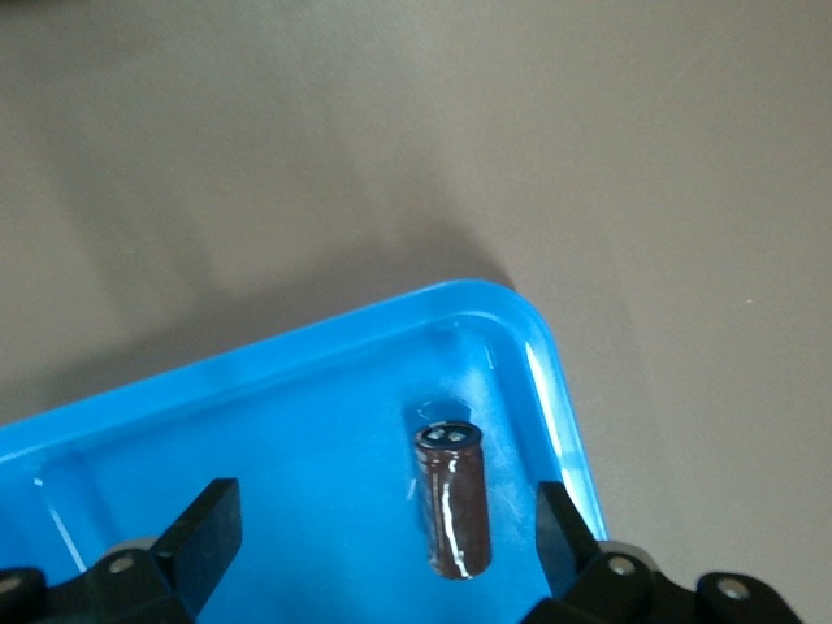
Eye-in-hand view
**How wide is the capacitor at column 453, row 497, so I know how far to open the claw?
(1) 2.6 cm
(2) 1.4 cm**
(1)

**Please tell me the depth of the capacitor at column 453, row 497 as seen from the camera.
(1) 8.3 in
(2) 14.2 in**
(1)

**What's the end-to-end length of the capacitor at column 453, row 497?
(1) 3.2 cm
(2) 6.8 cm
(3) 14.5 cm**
(2)

